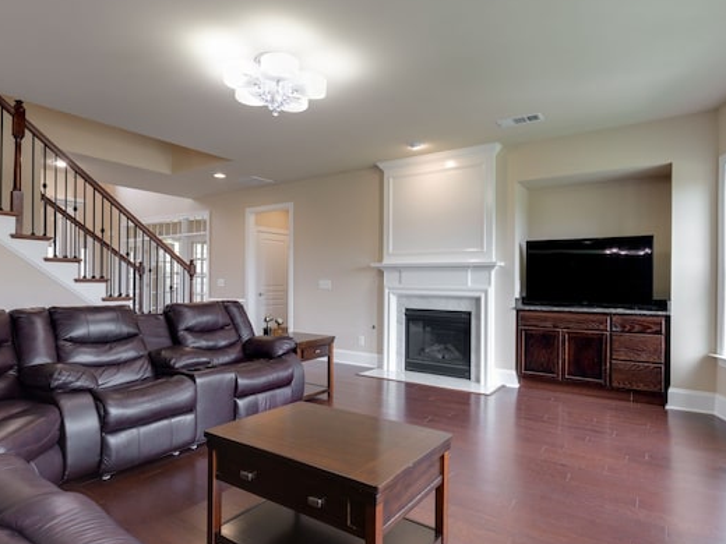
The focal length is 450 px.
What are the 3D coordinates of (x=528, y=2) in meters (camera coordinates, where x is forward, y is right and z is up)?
(2.47, 0.91, 1.49)

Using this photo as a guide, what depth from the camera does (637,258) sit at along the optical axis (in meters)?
4.48

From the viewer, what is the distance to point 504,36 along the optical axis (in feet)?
9.25

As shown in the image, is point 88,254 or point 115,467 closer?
point 115,467

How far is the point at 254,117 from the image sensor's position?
4.31 meters

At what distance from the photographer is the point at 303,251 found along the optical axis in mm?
6830

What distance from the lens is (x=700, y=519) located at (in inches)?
87.5

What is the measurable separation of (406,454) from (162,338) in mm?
2696

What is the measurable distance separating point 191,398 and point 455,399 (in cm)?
259

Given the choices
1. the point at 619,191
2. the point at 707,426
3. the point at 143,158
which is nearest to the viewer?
the point at 707,426

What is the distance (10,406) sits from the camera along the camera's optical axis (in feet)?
8.33

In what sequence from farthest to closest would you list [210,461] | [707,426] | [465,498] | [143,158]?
[143,158]
[707,426]
[465,498]
[210,461]

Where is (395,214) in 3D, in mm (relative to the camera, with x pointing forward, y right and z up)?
(5751, 423, 744)

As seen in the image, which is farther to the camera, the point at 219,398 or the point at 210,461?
the point at 219,398

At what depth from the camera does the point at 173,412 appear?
2973 mm

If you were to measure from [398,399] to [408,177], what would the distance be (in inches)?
108

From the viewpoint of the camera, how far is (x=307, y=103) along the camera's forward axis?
11.8 ft

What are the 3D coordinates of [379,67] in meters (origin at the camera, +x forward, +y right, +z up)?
(3.26, 0.12, 1.48)

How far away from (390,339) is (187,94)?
11.7 feet

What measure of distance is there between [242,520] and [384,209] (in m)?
4.29

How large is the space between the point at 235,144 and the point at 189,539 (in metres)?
4.12

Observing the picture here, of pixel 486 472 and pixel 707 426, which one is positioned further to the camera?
pixel 707 426

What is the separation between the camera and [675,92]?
11.8 feet
